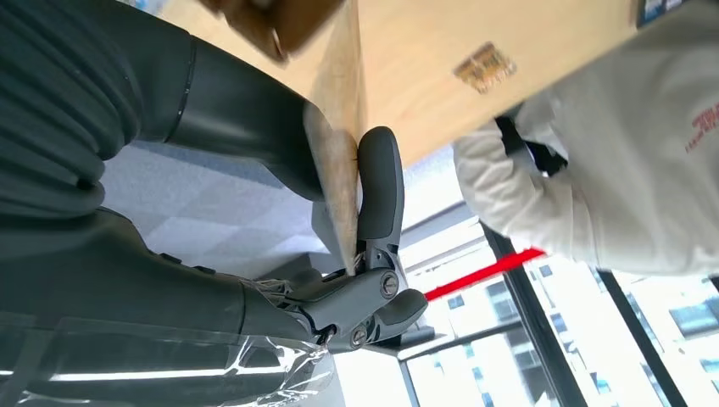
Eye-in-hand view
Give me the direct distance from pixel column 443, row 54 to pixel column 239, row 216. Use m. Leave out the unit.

2.19

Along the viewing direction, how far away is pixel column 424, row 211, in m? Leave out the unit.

3.22

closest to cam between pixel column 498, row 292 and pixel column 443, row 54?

pixel column 443, row 54

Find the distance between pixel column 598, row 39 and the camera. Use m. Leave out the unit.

0.46

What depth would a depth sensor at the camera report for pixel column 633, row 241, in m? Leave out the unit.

0.63

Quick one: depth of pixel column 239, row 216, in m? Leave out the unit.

2.40

